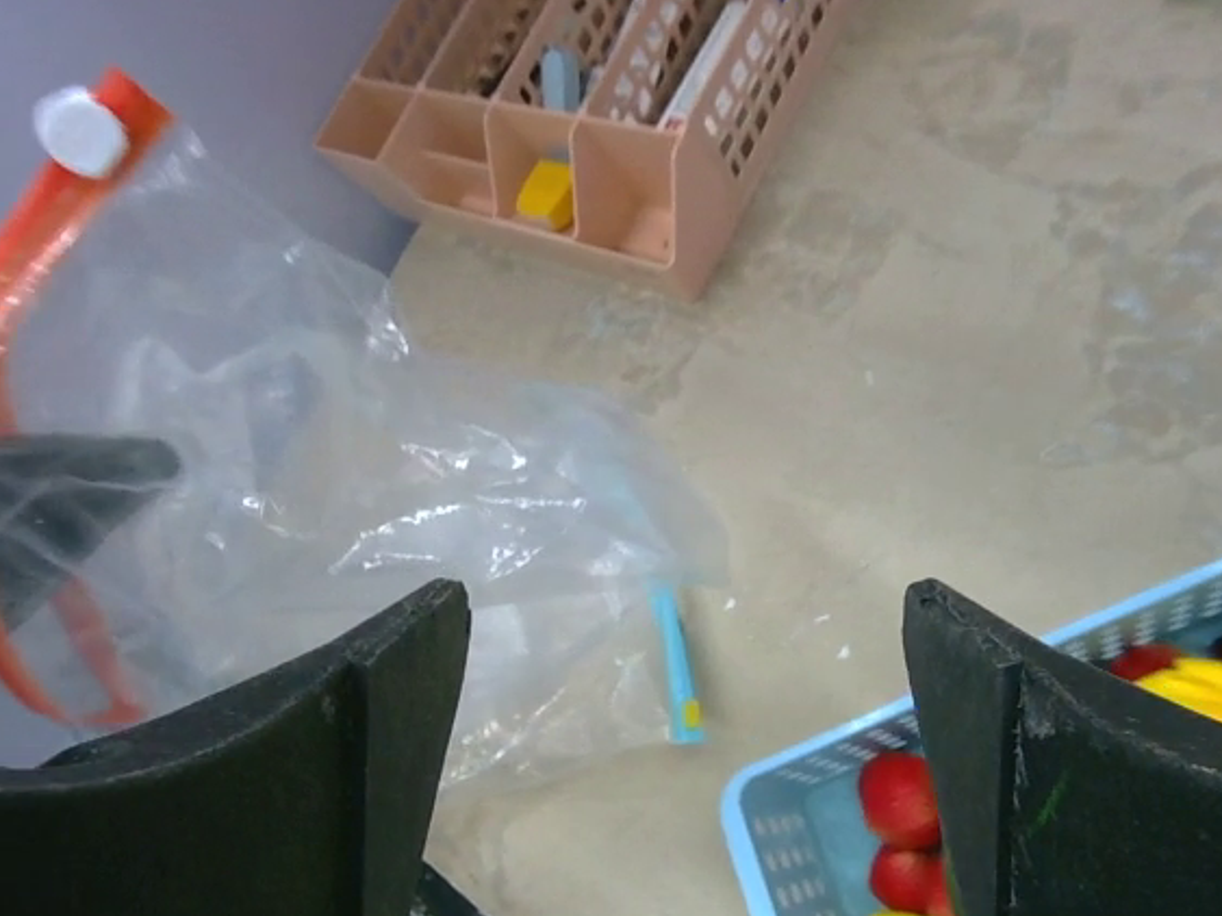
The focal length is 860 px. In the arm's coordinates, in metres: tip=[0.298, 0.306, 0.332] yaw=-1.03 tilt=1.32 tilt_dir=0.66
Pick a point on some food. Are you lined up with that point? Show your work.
Food: at (897, 795)
Going straight down, the gripper lands at: (961, 770)
Offset right in the picture: about -0.016 m
Offset up in the picture: about -0.016 m
Picture right, in the arm's axes = (cos(yaw), sin(yaw)) = (cos(-1.03), sin(-1.03)) = (0.515, -0.857)
Picture up, in the arm's axes = (-sin(yaw), cos(yaw)) = (0.857, 0.515)
Move = offset right * picture right + offset up * picture up = -0.016 * (0.515, -0.857) + (-0.016) * (0.857, 0.515) = (-0.022, 0.005) m
New position = tip + move = (0.298, 0.306) + (-0.022, 0.005) = (0.276, 0.311) m
Distance to move = sqrt((-0.022)^2 + 0.005^2) = 0.023 m
Lined up (within 0.02 m)? 0.023 >= 0.02, so no
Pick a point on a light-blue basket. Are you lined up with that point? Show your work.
Light-blue basket: at (799, 843)
Going straight down, the gripper lands at: (961, 770)
Offset right in the picture: about -0.073 m
Offset up in the picture: about -0.032 m
Picture right, in the arm's axes = (cos(yaw), sin(yaw)) = (cos(-1.03), sin(-1.03)) = (0.515, -0.857)
Picture up, in the arm's axes = (-sin(yaw), cos(yaw)) = (0.857, 0.515)
Move = offset right * picture right + offset up * picture up = -0.073 * (0.515, -0.857) + (-0.032) * (0.857, 0.515) = (-0.065, 0.046) m
New position = tip + move = (0.298, 0.306) + (-0.065, 0.046) = (0.233, 0.352) m
Distance to move = sqrt((-0.065)^2 + 0.046^2) = 0.080 m
Lined up (within 0.02 m)? 0.080 >= 0.02, so no
